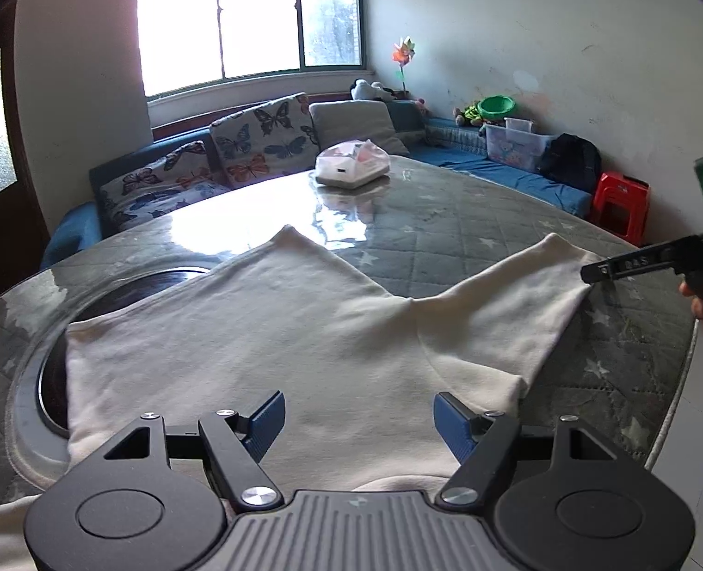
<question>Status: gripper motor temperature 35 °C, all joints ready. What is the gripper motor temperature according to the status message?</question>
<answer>35 °C</answer>
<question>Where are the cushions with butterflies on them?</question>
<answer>On the blue sofa</answer>
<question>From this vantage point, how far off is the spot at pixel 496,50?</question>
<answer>~181.2cm</answer>
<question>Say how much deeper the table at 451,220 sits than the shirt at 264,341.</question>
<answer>~18.0cm</answer>
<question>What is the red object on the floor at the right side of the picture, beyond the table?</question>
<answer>It is a red plastic stool.</answer>
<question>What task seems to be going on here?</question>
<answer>Folding or spreading out a garment</answer>
